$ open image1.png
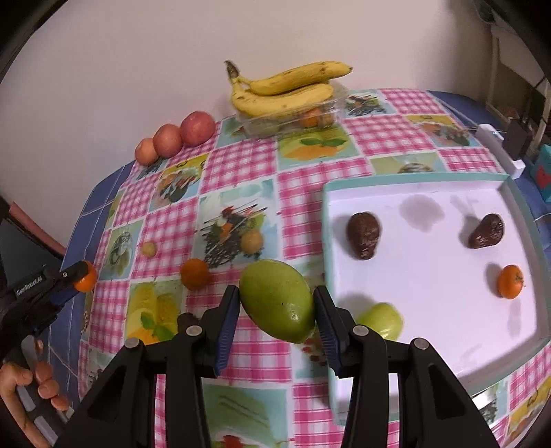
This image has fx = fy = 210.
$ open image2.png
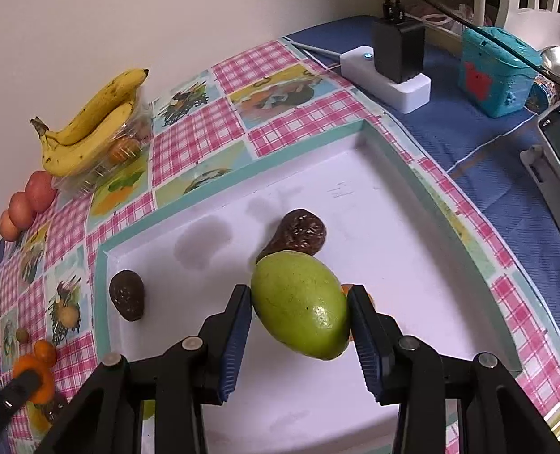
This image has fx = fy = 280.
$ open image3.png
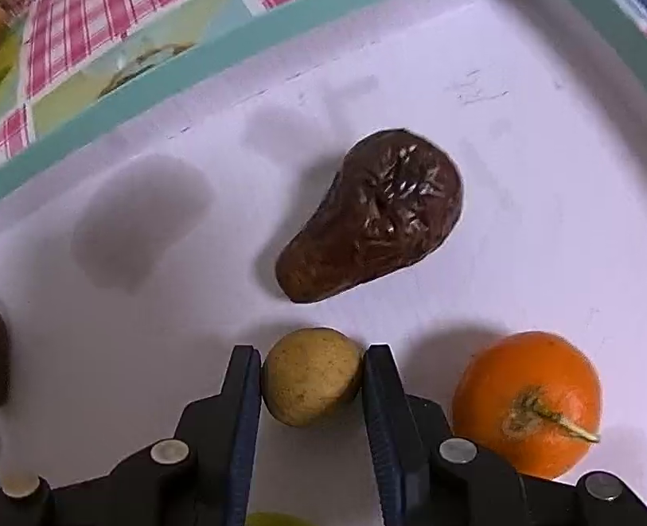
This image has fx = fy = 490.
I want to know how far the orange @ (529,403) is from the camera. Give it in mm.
91 mm
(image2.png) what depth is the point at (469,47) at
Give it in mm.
187 mm
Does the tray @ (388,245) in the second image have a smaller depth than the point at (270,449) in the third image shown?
no
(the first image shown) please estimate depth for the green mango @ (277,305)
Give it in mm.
96 mm
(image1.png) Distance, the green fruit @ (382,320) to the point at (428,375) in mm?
91 mm
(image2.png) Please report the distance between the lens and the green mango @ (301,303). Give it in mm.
97 mm
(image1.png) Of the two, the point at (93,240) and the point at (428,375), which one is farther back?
the point at (93,240)
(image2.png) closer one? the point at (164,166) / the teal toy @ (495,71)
the teal toy @ (495,71)
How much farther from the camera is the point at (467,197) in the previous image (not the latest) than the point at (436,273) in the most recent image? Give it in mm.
52 mm
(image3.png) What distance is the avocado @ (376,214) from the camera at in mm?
117 mm
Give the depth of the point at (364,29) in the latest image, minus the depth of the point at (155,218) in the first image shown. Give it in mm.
-160 mm
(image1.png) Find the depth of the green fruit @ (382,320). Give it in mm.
131 mm
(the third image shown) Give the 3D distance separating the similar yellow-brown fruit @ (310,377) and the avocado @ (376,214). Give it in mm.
42 mm
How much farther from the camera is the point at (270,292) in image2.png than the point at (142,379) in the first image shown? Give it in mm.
54 mm
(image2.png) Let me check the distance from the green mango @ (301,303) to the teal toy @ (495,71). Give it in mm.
282 mm
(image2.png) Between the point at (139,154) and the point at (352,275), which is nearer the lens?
the point at (352,275)
